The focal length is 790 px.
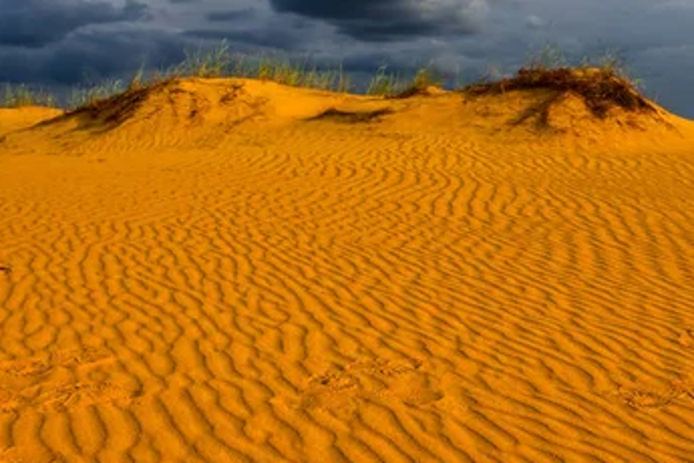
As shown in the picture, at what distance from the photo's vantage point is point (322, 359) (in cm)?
562

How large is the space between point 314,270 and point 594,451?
402cm

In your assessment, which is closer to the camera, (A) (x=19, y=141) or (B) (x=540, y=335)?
(B) (x=540, y=335)

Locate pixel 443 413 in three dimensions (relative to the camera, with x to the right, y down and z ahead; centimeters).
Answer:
(58, 110, 474)

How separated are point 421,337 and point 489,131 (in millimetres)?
11160

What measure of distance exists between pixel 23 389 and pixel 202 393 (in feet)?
3.78

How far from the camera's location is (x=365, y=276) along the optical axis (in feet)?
25.2

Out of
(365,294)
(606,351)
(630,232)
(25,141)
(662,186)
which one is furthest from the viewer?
(25,141)

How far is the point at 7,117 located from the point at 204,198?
585 inches

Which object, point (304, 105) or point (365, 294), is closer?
point (365, 294)

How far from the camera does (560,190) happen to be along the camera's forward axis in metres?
11.7

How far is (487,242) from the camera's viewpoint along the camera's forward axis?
905 centimetres

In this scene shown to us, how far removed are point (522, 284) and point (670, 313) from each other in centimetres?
136

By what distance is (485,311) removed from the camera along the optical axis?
6.73m

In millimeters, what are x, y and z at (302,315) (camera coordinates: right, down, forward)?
(-367, 693, 6547)

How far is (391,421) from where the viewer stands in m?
4.62

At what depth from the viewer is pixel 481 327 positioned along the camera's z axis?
633 centimetres

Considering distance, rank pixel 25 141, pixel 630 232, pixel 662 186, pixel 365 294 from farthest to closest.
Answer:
pixel 25 141 > pixel 662 186 > pixel 630 232 > pixel 365 294

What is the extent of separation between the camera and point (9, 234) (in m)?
9.38

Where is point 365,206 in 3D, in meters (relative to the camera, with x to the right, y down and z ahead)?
(0.25, -0.34, 10.87)

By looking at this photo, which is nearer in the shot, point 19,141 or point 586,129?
point 586,129

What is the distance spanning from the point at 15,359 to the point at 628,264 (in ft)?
19.5

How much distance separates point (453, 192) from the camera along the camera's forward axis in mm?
11642
